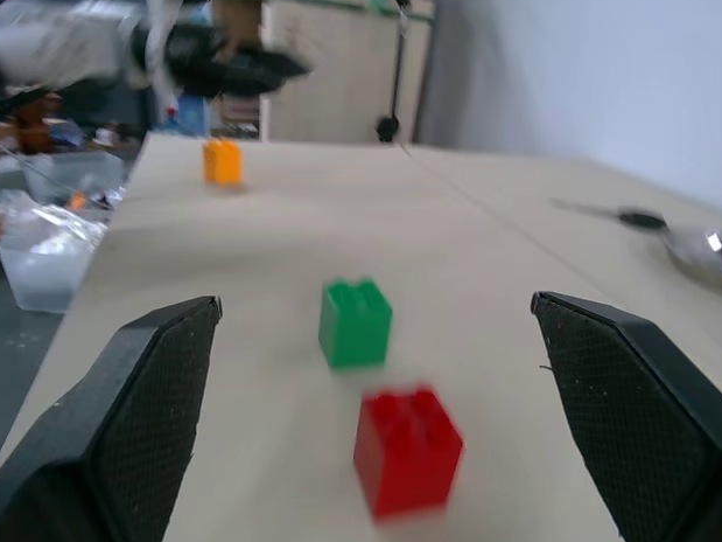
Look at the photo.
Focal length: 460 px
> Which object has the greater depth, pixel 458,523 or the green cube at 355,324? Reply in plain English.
Out of pixel 458,523 and the green cube at 355,324, the one further from the camera is the green cube at 355,324.
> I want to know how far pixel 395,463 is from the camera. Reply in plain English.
Measured from the camera, pixel 395,463 is 16.1 cm away.
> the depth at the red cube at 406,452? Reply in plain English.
The z-distance from the camera to the red cube at 406,452 is 16.1 cm.
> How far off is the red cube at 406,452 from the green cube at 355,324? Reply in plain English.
The Euclidean distance from the green cube at 355,324 to the red cube at 406,452 measures 9.1 cm.
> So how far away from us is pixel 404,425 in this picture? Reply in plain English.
Pixel 404,425 has a depth from the camera of 16.7 cm.
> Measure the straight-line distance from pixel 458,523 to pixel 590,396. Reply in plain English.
A string stretched from pixel 458,523 to pixel 590,396 would measure 13.1 cm.
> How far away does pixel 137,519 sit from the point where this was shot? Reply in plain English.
Pixel 137,519 sits 6.3 cm from the camera.
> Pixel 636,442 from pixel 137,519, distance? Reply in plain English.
Between pixel 636,442 and pixel 137,519, the distance is 7.3 cm.
